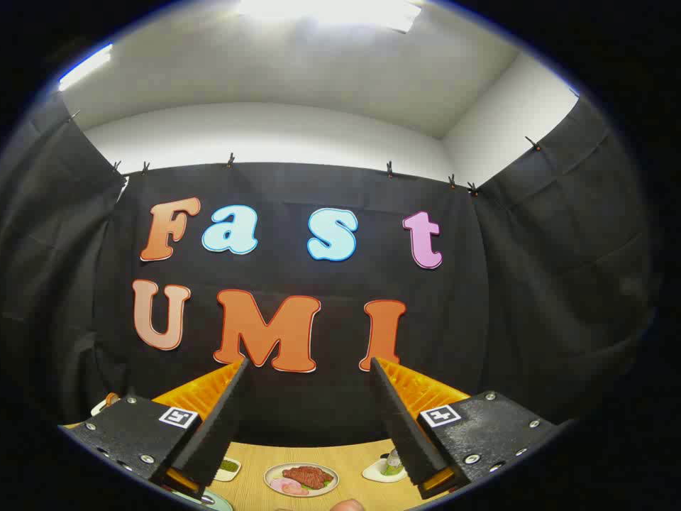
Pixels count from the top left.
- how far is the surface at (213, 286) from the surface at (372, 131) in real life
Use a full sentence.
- In the real scene, the surface at (372, 131) and the surface at (213, 286) are separated by 196 cm, point to point.
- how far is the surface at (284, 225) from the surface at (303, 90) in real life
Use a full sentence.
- In the real scene, the surface at (303, 90) and the surface at (284, 225) are separated by 184 cm, point to point.
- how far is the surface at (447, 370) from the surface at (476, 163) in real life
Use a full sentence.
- In the real scene, the surface at (476, 163) and the surface at (447, 370) are separated by 189 cm, point to point.
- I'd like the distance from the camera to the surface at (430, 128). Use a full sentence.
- Looking through the camera, the surface at (430, 128) is about 199 cm away.
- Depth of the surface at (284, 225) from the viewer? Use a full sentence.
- Measured from the camera, the surface at (284, 225) is 82 cm away.
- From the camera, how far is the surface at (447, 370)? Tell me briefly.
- The surface at (447, 370) sits 75 cm from the camera.
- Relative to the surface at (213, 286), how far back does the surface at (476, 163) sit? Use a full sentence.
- Along the optical axis, the surface at (476, 163) is offset behind the surface at (213, 286) by 95 cm.
